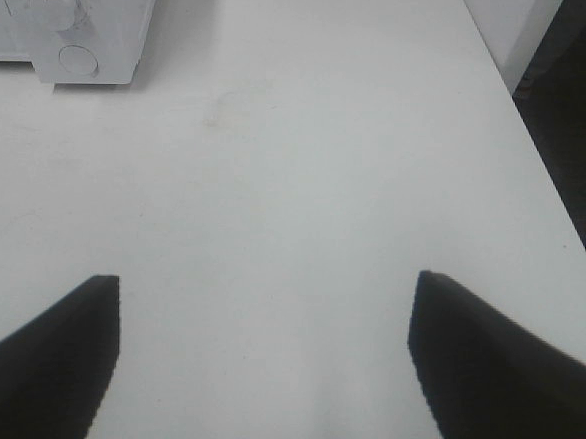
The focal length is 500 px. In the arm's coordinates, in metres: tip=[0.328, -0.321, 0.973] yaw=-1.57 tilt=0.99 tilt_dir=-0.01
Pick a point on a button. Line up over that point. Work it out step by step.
Button: at (78, 59)
Going straight down, the gripper lands: below the image
Gap right in the image ~ -0.170 m
Gap up in the image ~ 0.335 m
Image right, in the arm's axes = (cos(yaw), sin(yaw)) = (cos(-1.57), sin(-1.57)) = (0.001, -1.000)
Image up, in the arm's axes = (-sin(yaw), cos(yaw)) = (1.000, 0.001)
Move = gap right * image right + gap up * image up = -0.170 * (0.001, -1.000) + 0.335 * (1.000, 0.001) = (0.335, 0.170) m
Goal = tip + move = (0.328, -0.321) + (0.335, 0.170) = (0.663, -0.151) m
Length of the move = sqrt(0.335**2 + 0.170**2) = 0.376 m
Lined up before the move (within 0.02 m)? 0.376 >= 0.02, so no
